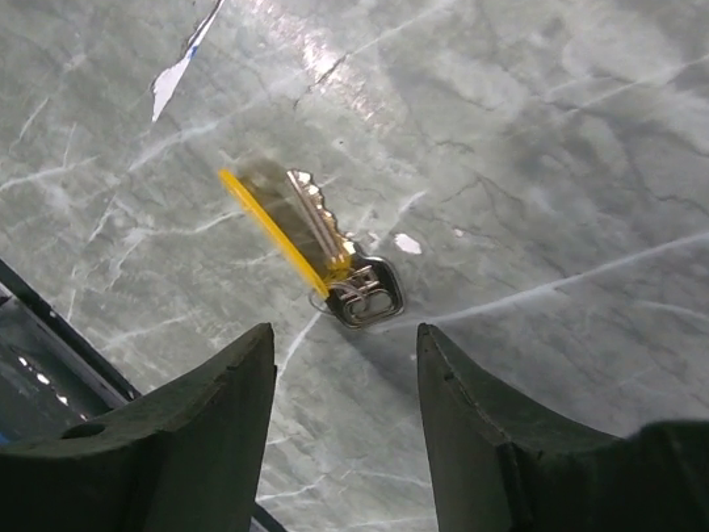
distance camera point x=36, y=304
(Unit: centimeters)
That's 23 cm.
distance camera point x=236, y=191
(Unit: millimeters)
The depth is 161 mm.
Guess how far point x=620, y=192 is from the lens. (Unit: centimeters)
It's 13 cm away.
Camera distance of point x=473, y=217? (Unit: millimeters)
The camera is 142 mm from point x=473, y=217.
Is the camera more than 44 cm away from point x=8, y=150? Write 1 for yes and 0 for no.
0
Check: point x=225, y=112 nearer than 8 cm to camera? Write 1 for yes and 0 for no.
0
